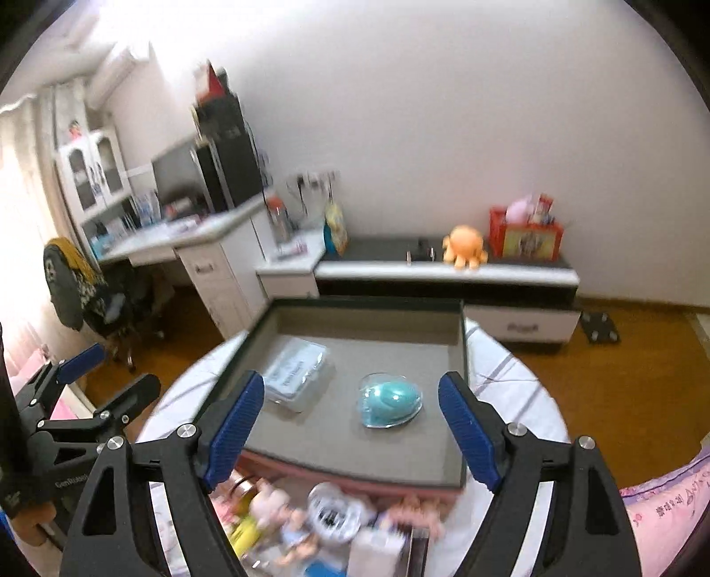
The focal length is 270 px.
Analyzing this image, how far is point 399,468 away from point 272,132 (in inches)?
58.09

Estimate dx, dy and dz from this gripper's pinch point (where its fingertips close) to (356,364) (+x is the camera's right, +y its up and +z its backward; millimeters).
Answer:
(9, -42, -217)

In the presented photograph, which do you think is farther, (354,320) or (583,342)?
(583,342)

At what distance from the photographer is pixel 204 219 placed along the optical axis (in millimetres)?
1187

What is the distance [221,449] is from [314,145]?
1.390 metres

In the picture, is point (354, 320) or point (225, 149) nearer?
point (354, 320)

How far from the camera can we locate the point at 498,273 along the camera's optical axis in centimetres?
97.2

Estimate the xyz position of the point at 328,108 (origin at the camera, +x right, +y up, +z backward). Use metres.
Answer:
(-0.097, 0.915, -1.047)

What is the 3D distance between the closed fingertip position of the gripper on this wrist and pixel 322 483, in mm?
132

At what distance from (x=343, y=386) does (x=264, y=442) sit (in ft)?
0.383

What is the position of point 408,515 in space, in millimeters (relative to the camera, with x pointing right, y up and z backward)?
(48, -172, -169)

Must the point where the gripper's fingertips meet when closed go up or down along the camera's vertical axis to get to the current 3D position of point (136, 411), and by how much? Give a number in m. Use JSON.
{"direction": "down", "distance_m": 0.024}

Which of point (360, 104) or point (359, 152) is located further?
point (359, 152)

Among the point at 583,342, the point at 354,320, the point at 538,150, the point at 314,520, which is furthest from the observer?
the point at 583,342

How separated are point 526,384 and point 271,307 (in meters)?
0.367

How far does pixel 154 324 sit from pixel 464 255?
7.368 ft

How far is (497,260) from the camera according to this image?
1.039 meters

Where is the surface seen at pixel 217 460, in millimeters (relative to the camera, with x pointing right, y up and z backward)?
(-39, -47, -65)

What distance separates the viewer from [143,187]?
1.601 metres

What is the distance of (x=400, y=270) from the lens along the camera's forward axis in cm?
109.3

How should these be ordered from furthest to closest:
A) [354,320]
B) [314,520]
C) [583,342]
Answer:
[583,342] → [354,320] → [314,520]

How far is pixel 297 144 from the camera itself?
119.5 centimetres

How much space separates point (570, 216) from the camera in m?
1.008

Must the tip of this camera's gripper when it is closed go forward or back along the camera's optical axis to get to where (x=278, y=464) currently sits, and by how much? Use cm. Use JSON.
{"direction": "forward", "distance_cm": 8.4}

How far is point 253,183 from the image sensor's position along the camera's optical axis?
1.230m

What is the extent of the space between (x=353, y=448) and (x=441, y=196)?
122.2 cm

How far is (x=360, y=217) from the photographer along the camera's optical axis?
136.8cm
